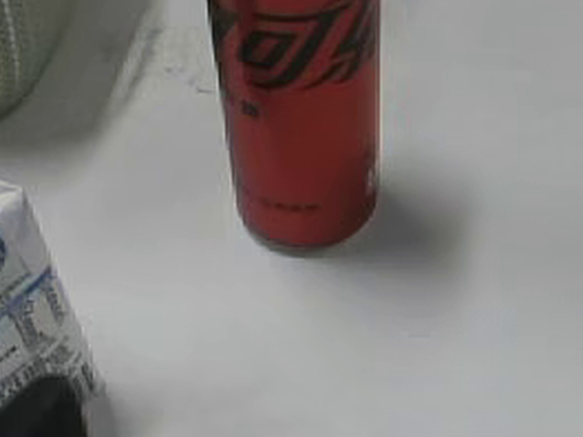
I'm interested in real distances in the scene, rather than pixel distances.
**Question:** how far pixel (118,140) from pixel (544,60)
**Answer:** 18.5 cm

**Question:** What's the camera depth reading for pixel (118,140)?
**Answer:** 44.9 cm

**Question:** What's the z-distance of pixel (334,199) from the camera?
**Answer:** 38.4 cm

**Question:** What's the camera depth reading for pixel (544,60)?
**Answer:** 46.7 cm

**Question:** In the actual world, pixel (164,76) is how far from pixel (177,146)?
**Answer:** 4.3 cm

